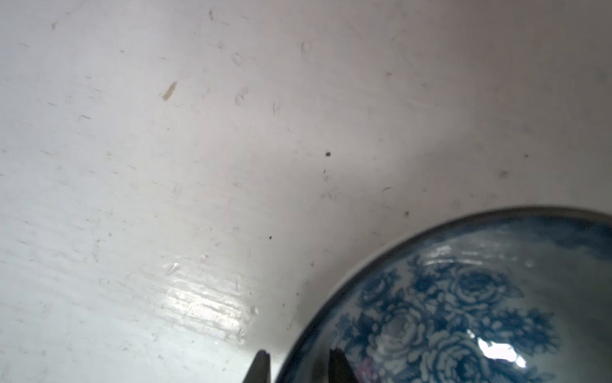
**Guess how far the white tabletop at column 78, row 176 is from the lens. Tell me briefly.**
Close to 0.111 metres.

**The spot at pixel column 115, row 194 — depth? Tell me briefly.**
0.111 metres, roughly.

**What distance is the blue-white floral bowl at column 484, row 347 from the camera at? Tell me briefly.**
0.098 metres, roughly.

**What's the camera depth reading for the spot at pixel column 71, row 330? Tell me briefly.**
About 0.114 metres from the camera.

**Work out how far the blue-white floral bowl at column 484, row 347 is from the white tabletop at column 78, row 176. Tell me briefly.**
Just about 0.167 metres.

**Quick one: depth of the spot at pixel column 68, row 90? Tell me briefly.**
Maybe 0.109 metres.

